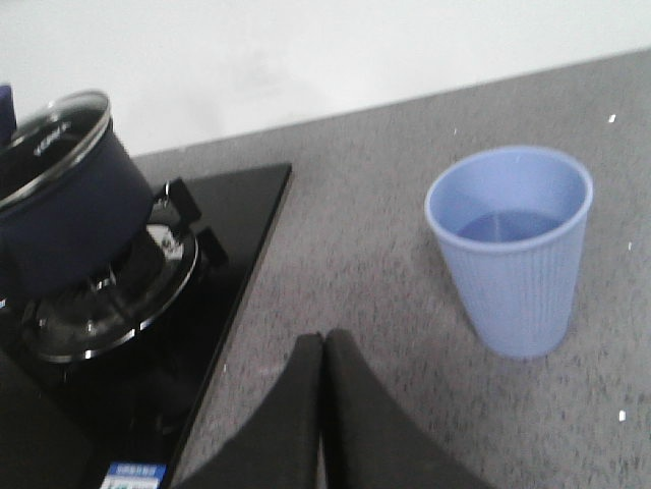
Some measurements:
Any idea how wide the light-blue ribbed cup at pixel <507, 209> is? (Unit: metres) 0.075 m.
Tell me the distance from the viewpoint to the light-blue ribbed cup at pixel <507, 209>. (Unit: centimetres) 30.6 cm.
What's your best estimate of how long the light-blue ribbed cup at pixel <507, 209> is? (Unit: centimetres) 11.9 cm.
